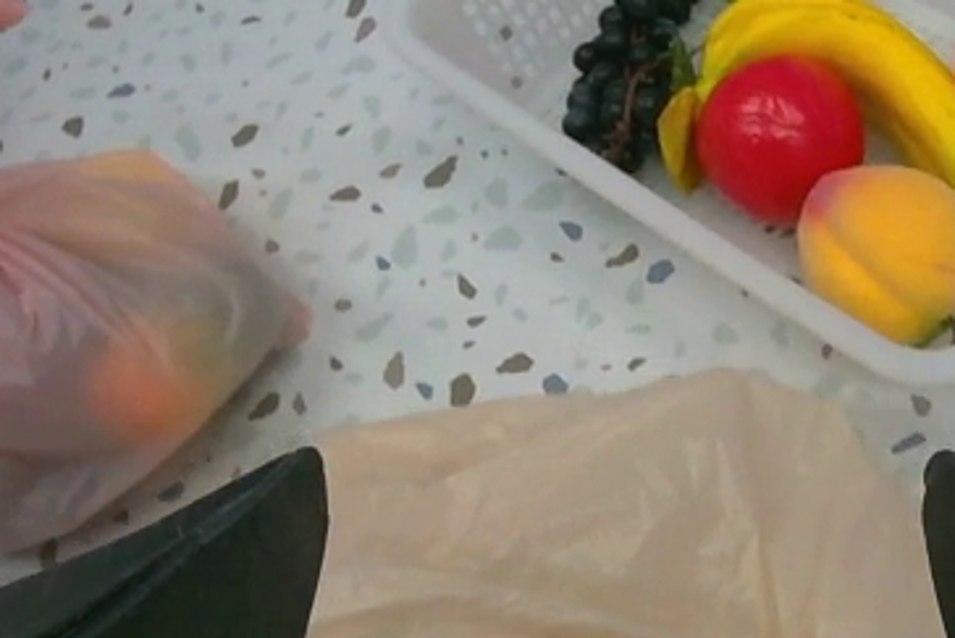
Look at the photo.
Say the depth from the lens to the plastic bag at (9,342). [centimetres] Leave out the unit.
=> 43.7
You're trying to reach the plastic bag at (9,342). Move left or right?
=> left
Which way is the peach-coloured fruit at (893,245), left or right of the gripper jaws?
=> right
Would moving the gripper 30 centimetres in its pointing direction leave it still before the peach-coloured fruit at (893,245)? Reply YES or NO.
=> NO
